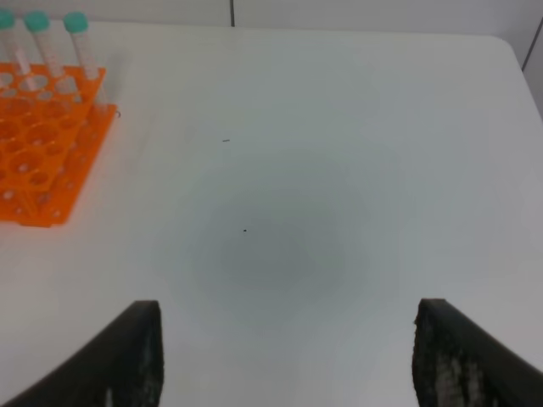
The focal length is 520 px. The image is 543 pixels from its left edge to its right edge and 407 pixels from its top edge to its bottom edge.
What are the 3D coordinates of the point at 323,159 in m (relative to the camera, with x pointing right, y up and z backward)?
(0.050, 0.044, -0.516)

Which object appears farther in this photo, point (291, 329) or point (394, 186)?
point (394, 186)

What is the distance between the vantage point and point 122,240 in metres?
0.446

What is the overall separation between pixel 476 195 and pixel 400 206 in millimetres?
75

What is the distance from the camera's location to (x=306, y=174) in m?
0.502

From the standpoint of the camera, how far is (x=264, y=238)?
0.449m

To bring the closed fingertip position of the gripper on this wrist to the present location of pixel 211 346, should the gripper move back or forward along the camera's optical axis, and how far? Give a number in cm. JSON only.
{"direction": "forward", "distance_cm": 26.3}

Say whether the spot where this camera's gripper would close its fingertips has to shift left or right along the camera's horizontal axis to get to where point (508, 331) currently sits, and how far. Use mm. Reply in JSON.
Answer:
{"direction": "right", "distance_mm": 42}

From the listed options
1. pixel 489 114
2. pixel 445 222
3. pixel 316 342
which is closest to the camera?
pixel 316 342

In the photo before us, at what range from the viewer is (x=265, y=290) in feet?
1.361

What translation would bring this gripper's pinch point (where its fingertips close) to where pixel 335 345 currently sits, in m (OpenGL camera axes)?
(0.044, -0.075, -0.265)

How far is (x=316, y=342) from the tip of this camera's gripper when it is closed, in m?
0.278

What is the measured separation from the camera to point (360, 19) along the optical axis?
0.664 m

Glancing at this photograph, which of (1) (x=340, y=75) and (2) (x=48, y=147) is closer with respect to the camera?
(2) (x=48, y=147)

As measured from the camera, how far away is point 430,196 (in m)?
0.485

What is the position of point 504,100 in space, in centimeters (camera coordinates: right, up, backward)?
(25.9, 11.6, -58.5)

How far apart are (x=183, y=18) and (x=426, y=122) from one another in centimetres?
34.0

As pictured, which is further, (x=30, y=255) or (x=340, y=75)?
(x=340, y=75)

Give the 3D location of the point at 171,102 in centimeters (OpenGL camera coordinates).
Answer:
(-11.2, 11.3, -57.2)

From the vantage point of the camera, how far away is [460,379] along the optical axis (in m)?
0.111

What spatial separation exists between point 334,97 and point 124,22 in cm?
30.3

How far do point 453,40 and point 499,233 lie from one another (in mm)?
317

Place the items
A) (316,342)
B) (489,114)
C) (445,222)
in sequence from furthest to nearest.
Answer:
(489,114) → (445,222) → (316,342)

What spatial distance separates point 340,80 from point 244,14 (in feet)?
0.538

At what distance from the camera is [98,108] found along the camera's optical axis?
521 mm

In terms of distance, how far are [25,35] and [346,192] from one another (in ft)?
1.481

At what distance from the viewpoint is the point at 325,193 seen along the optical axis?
1.589 feet
